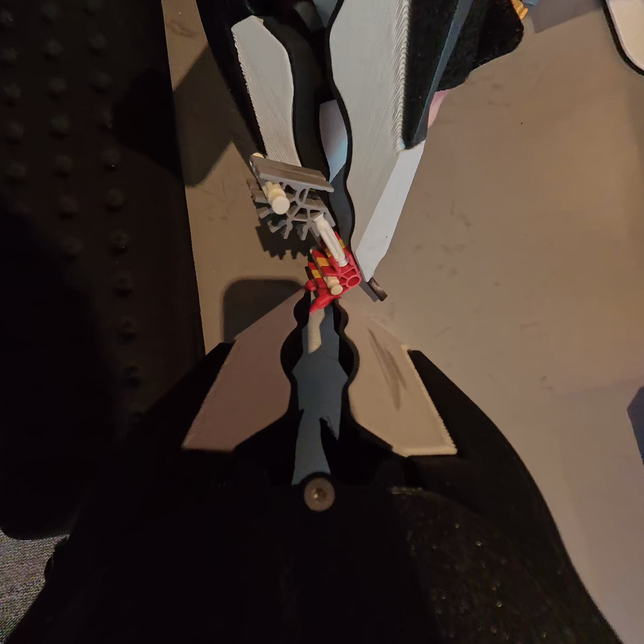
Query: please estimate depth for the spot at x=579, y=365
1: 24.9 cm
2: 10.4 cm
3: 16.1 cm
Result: 3
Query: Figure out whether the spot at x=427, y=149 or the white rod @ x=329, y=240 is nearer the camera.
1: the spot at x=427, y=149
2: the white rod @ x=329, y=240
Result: 2
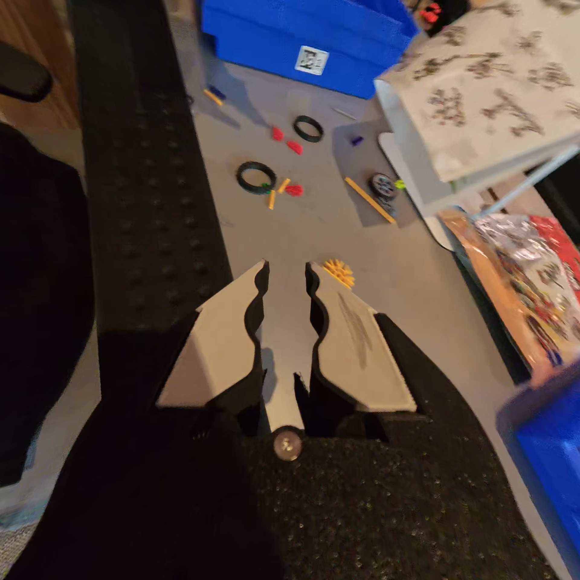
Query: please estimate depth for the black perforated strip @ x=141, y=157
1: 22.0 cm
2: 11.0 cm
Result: 1
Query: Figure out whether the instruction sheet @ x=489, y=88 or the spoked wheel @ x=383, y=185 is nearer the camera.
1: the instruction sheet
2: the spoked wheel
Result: 1
